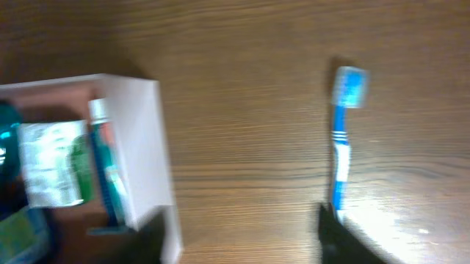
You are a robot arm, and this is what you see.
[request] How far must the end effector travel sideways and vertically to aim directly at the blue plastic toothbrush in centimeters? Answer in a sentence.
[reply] Slide 10.7 cm right and 1.4 cm up.
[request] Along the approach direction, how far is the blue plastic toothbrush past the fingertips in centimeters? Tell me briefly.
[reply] Roughly 14.5 cm.
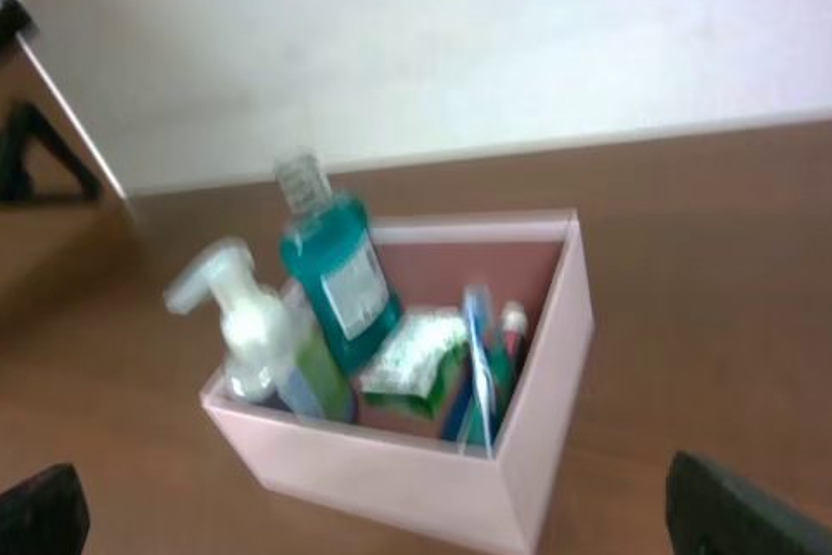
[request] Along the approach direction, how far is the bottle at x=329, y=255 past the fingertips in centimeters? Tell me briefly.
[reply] Roughly 30.3 cm.
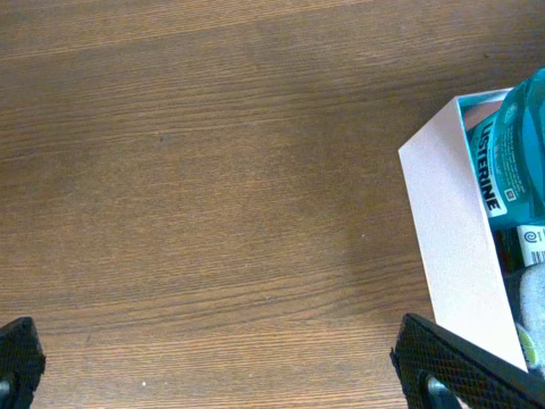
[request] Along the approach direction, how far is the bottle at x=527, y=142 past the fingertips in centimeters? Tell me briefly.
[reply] Roughly 10.5 cm.
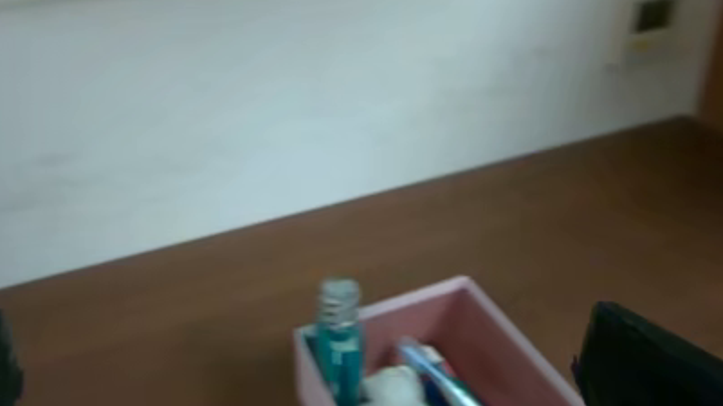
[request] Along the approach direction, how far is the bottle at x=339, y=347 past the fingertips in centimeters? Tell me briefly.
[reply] Roughly 28.5 cm.
